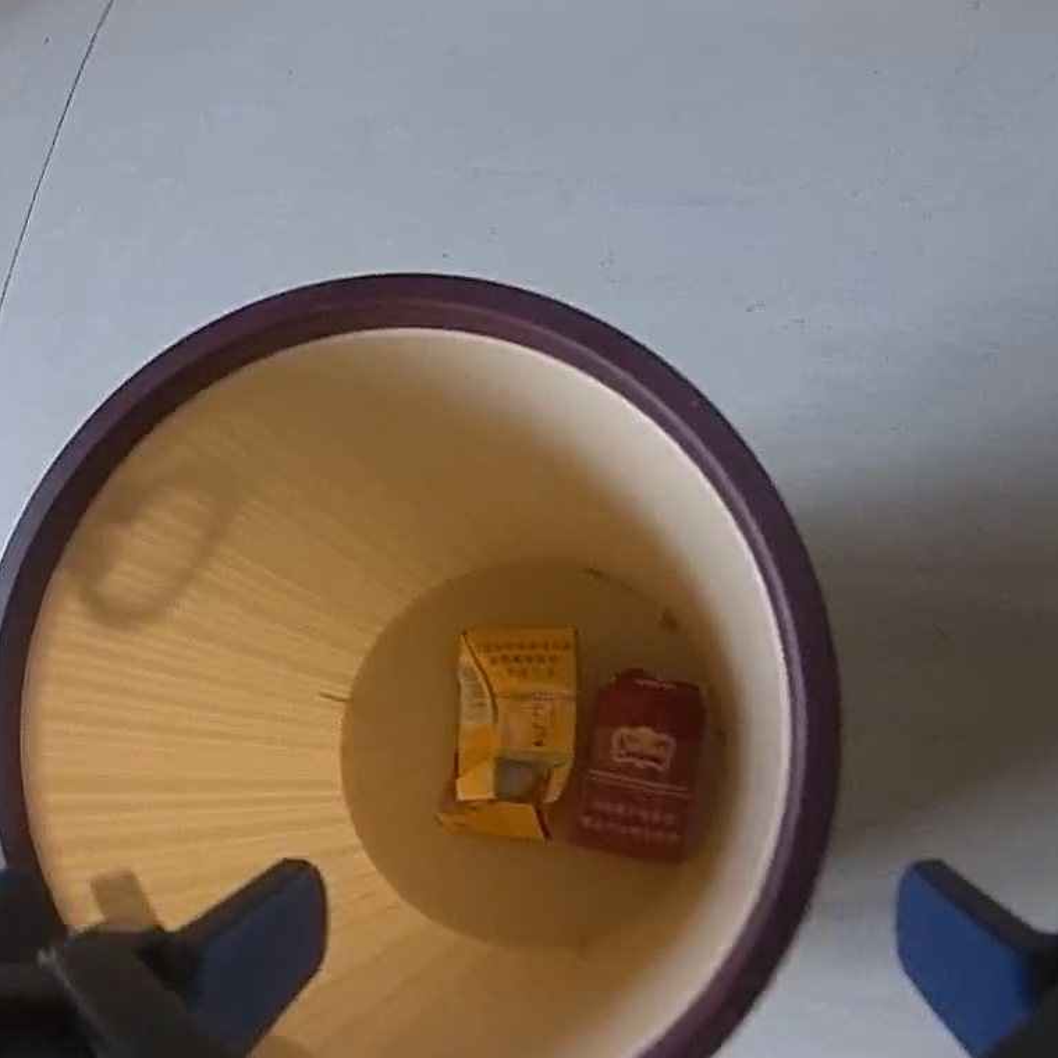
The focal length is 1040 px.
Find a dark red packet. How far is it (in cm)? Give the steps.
Position in the image: (649, 725)
Endpoints: (626, 855), (654, 675)
Span in the image = sqrt((654 - 626)^2 + (855 - 675)^2) = 182 px
True span: about 8.3 cm
Depth = focal length * true span / span in the image = 1040 * 8.3 / 182 = 47.4 cm
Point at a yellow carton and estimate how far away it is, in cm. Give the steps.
Position in the image: (517, 675)
Endpoints: (499, 834), (525, 628)
Span in the image = sqrt((525 - 499)^2 + (834 - 628)^2) = 208 px
True span: about 9.6 cm
Depth = focal length * true span / span in the image = 1040 * 9.6 / 208 = 48.0 cm
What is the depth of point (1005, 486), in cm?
49.0
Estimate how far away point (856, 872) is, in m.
0.469
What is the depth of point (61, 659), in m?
0.281
